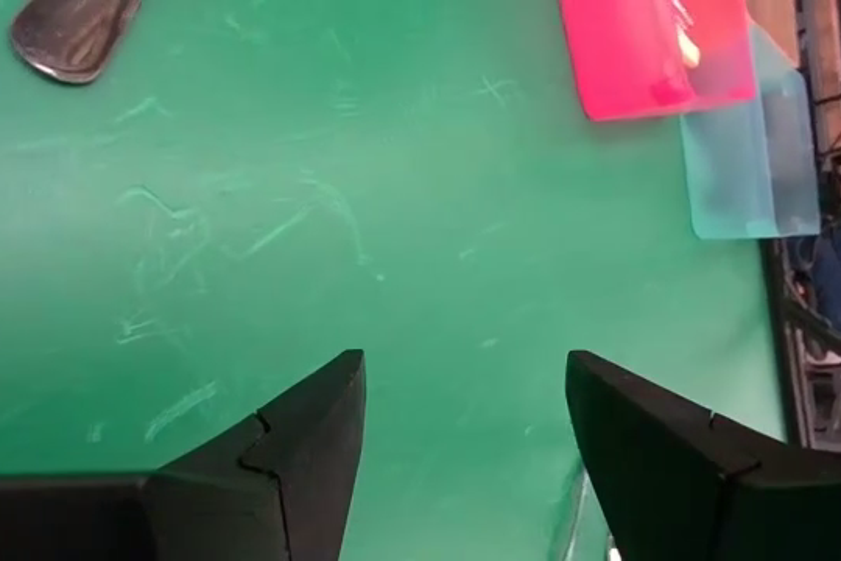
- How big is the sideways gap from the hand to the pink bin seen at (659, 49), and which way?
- Roughly 12.8 centimeters right for the pink bin.
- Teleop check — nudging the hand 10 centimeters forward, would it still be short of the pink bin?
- yes
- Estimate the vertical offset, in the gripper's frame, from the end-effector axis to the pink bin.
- Move 8.5 centimeters up.
